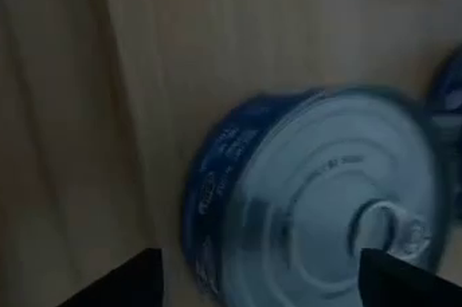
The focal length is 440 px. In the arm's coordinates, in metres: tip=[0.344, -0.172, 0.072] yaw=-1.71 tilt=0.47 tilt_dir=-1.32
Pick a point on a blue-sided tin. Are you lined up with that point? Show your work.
Blue-sided tin: at (317, 221)
Going straight down, the gripper lands at: (250, 257)
Gap right in the image ≈ 0.021 m
Gap up in the image ≈ 0.007 m
Image right, in the arm's axes = (cos(yaw), sin(yaw)) = (cos(-1.71), sin(-1.71)) = (-0.139, -0.990)
Image up, in the arm's axes = (-sin(yaw), cos(yaw)) = (0.990, -0.139)
Move = gap right · image right + gap up · image up = 0.021 · (-0.139, -0.990) + 0.007 · (0.990, -0.139) = (0.004, -0.022) m
New position = tip + move = (0.344, -0.172) + (0.004, -0.022) = (0.348, -0.194) m
Length of the move = √(0.004² + (-0.022)²) = 0.022 m
Lined up (within 0.02 m)? 0.022 ≥ 0.02, so no
